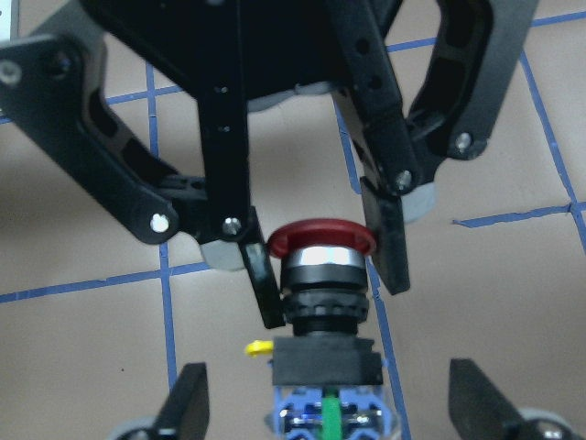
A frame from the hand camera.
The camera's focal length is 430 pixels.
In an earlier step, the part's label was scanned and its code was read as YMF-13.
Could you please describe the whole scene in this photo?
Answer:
A black, jointed robot gripper reaches down from the top with its fingers on either side of an upright object. The object has a red rounded top, a silver band, a black body and a blue and green lower part, with a small yellow piece sticking out at the side. Beneath it is a pale surface crossed by blue lines.
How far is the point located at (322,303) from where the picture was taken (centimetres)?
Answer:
It's 13.9 centimetres away.
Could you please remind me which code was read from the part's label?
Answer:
The code read from the part's label was YMF-13.
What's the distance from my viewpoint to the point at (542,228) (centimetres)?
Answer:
Estimated at 47.8 centimetres.
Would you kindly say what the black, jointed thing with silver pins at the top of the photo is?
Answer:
A robot gripper
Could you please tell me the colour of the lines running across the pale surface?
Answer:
Blue
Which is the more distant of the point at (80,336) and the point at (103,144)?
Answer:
The point at (80,336), I'd say.
